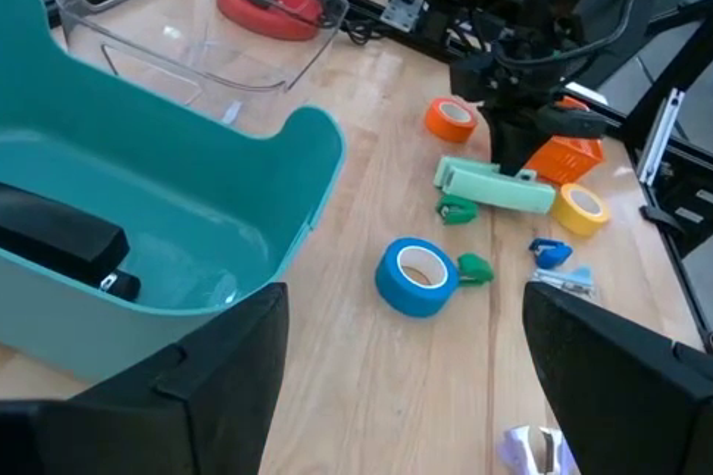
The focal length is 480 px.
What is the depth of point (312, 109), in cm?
30.3
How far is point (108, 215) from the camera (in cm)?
33.2
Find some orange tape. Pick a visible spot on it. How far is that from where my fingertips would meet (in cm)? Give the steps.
Where the fingertips would meet: pixel (403, 298), depth ≈ 11.0 cm
Orange tape: pixel (449, 116), depth ≈ 56.9 cm
Ahead = object depth − fingertip depth = 56.9 − 11.0 = 45.9 cm
Right of the fingertips ≈ 9.7 cm
Down from the fingertips ≈ -13.6 cm
Straight-line distance = √(ahead² + right² + down²) = √(45.9² + 9.7² + (-13.6)²) = 48.8 cm
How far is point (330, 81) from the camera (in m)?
0.578
